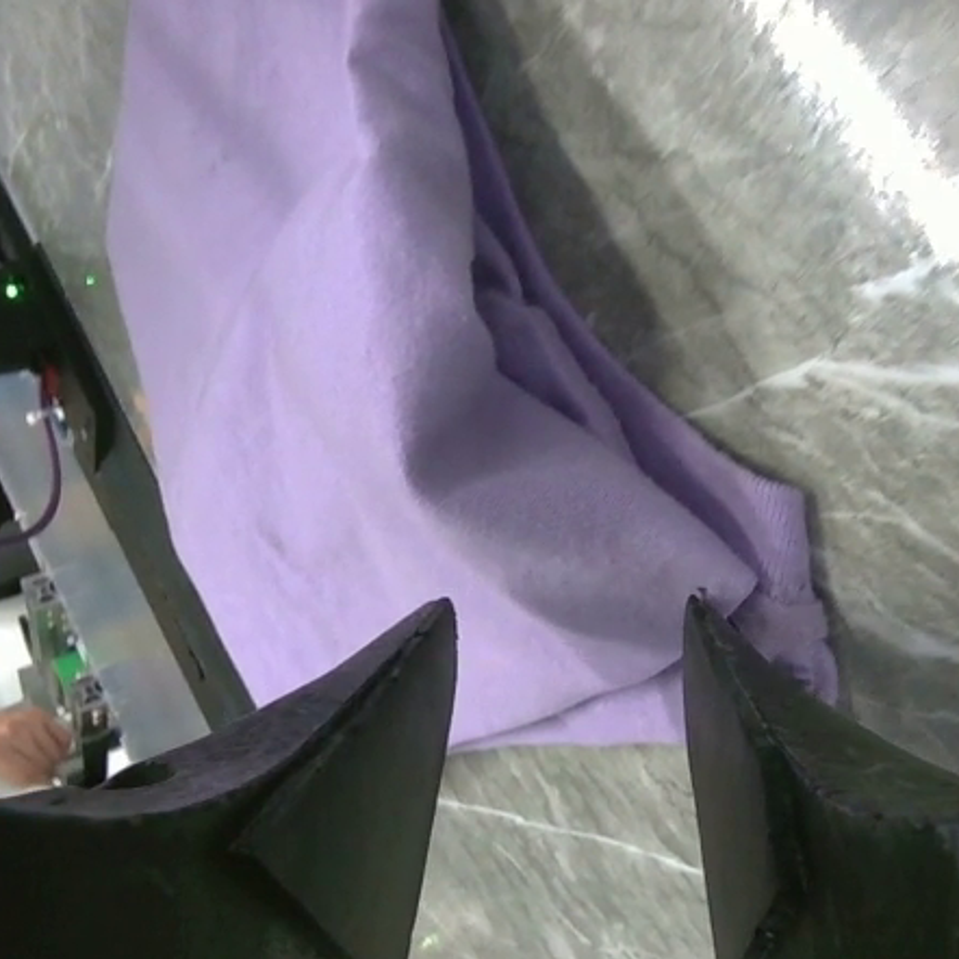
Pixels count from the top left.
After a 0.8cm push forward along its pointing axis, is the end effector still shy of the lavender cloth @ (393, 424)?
yes

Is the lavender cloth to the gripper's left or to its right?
left

